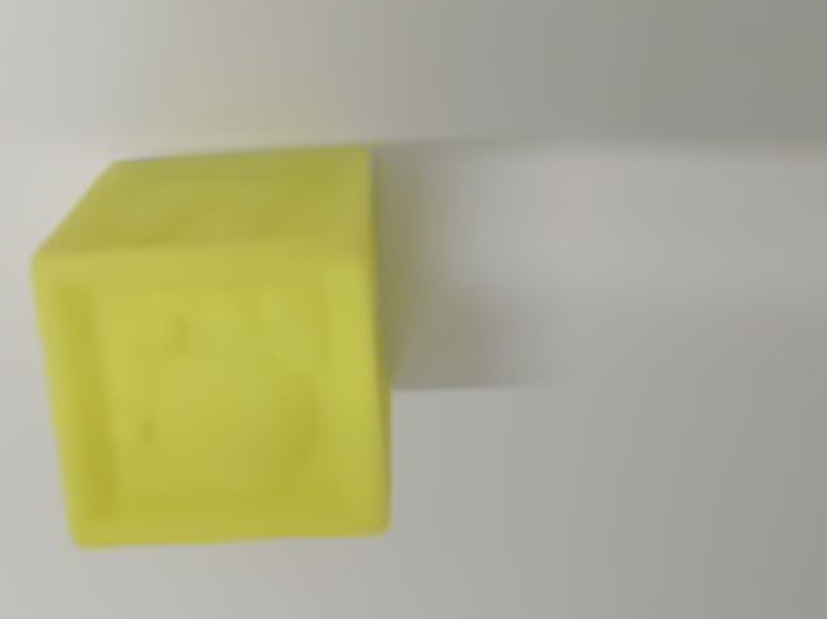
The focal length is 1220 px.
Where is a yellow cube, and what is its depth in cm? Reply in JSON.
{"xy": [206, 283], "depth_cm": 20.1}
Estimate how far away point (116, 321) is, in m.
0.20
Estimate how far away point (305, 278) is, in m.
0.20
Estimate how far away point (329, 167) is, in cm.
23.6
